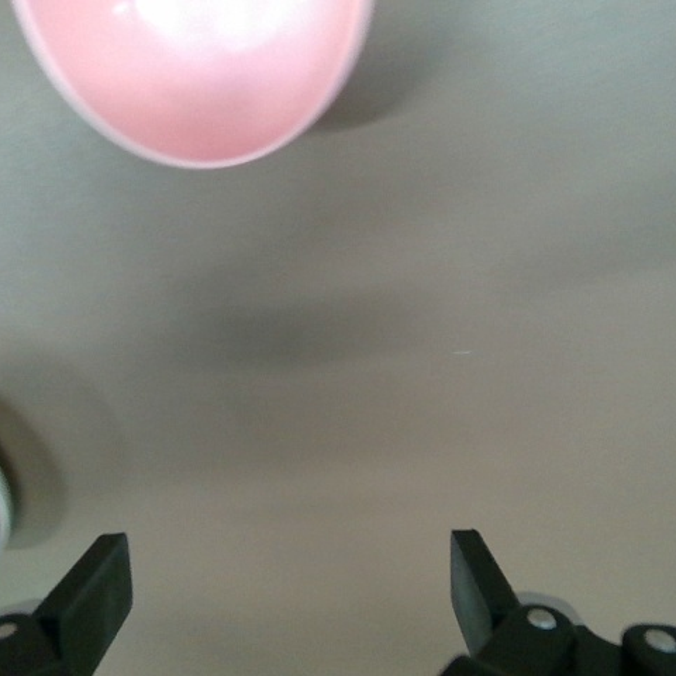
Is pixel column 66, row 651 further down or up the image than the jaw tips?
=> down
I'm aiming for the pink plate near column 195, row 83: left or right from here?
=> left
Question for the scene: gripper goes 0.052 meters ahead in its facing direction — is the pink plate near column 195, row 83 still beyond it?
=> yes
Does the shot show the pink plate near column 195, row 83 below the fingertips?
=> no
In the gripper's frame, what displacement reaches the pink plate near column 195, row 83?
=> left by 0.050 meters, up by 0.167 meters, forward by 0.106 meters
